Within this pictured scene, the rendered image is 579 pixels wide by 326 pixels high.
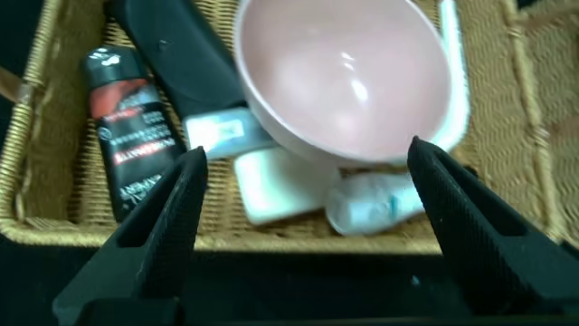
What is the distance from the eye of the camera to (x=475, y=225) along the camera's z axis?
80 mm

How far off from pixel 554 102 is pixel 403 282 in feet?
0.629

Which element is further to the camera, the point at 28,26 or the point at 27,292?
the point at 28,26

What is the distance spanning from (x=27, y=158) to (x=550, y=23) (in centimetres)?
40.8

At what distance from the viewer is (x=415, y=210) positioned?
233mm

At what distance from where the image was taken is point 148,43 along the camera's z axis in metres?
0.252

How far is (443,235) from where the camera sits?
0.098 meters

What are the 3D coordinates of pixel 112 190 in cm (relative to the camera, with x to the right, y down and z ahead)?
(-13.4, 2.2, 22.8)

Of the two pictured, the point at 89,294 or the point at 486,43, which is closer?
the point at 89,294

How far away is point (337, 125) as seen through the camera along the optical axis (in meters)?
0.226

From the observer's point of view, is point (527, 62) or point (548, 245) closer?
point (548, 245)

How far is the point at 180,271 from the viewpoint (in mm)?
93

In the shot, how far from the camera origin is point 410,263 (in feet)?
0.839

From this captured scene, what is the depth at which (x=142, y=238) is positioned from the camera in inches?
3.22

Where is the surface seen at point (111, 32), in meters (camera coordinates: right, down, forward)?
(-0.165, -0.124, 0.278)

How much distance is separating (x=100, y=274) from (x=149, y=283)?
1.1 centimetres

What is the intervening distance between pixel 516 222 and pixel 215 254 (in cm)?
21.3

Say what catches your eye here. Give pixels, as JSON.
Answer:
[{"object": "pale pink bowl", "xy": [344, 72]}]
